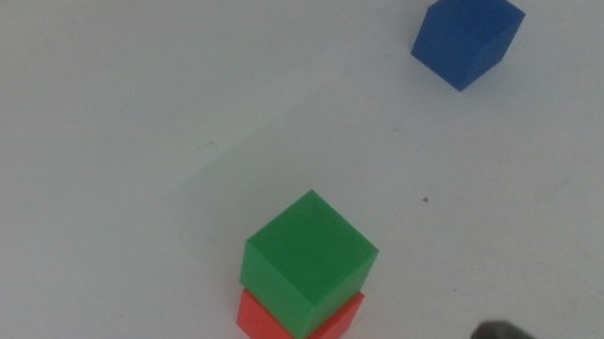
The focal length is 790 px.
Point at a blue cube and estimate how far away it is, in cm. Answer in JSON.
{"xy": [470, 27], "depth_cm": 57.2}
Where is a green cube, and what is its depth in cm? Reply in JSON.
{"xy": [309, 255], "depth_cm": 40.3}
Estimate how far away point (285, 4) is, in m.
0.66
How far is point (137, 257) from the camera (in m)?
0.53
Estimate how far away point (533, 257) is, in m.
0.53
